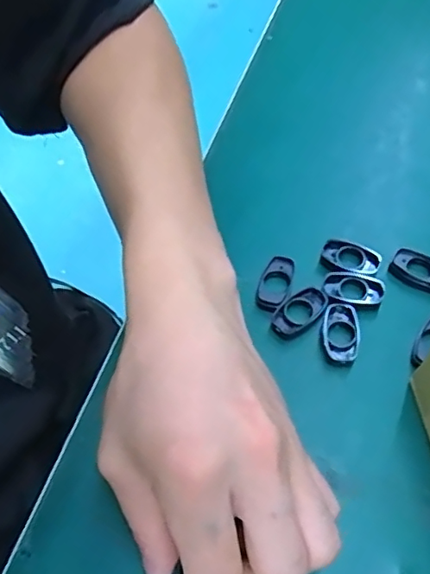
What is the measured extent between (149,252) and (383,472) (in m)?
0.148

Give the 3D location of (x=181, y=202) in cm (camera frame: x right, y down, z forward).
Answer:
(-1.5, -3.8, 25.9)

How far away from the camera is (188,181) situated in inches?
10.74

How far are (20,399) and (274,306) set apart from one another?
0.544 feet

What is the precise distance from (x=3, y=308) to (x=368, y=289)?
0.661 feet

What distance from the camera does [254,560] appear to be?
18.7cm

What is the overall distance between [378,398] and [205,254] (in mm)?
113

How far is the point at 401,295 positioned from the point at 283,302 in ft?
0.224

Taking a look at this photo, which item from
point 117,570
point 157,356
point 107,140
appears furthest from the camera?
point 107,140

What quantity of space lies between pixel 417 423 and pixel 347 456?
0.037 metres

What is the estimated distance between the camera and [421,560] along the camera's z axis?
0.226 m

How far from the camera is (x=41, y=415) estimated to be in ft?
1.114

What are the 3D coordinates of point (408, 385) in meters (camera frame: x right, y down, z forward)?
(0.096, 0.049, 0.270)

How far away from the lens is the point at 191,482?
17.5 centimetres

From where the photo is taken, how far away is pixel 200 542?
0.585 feet

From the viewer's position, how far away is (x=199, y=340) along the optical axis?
21.3 centimetres

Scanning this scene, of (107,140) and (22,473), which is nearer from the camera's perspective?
(107,140)

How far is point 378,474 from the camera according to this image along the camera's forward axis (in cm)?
25.2

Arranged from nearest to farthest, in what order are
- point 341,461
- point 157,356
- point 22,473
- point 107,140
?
point 157,356 → point 341,461 → point 107,140 → point 22,473

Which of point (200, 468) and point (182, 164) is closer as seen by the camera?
point (200, 468)

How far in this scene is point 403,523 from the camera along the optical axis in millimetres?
237

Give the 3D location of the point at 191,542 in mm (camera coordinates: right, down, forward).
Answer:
(-8, 85, 179)

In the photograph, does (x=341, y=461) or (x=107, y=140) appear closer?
(x=341, y=461)
